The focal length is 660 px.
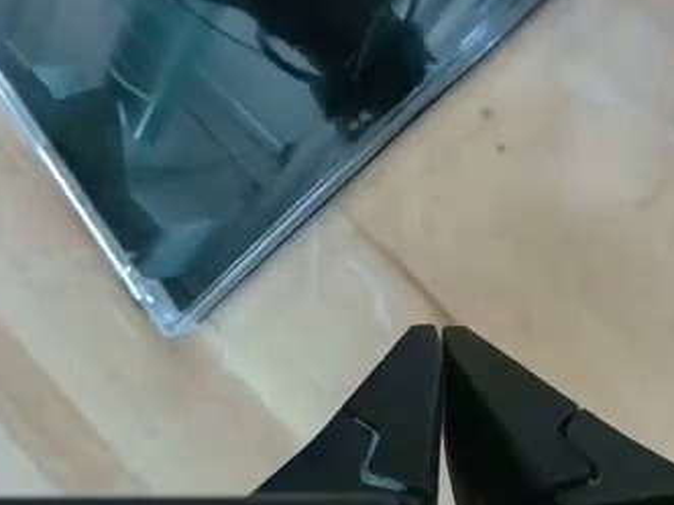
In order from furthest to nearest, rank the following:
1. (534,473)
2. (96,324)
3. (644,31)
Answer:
(96,324)
(644,31)
(534,473)

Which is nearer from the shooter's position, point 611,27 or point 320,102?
point 611,27

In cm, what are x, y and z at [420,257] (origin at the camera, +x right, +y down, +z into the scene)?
(1.6, 0.1, 12.3)

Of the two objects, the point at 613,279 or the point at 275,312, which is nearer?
the point at 613,279

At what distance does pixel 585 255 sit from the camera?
0.358 ft

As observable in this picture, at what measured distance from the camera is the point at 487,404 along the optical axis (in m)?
0.07

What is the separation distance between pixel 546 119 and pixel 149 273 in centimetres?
9.4

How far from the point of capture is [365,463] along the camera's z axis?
0.06 meters

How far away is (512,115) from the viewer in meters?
0.11

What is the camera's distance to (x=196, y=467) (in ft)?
0.52

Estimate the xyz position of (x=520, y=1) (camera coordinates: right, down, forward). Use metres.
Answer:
(0.030, -0.042, 0.107)

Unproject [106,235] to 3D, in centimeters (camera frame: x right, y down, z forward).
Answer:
(-5.3, -0.4, 15.9)

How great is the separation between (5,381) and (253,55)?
11.5cm

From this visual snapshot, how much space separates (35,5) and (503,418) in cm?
14.5

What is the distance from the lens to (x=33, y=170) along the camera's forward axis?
16.7 cm

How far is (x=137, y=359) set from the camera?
0.527 ft

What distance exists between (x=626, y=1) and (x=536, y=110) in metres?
0.02

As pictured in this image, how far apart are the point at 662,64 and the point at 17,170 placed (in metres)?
0.15

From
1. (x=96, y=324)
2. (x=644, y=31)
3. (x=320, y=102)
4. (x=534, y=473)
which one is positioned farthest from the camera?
(x=96, y=324)

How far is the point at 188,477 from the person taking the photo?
0.16 m

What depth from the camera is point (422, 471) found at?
61 millimetres

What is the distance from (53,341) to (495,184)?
4.73 inches

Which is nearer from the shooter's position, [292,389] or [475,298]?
[475,298]
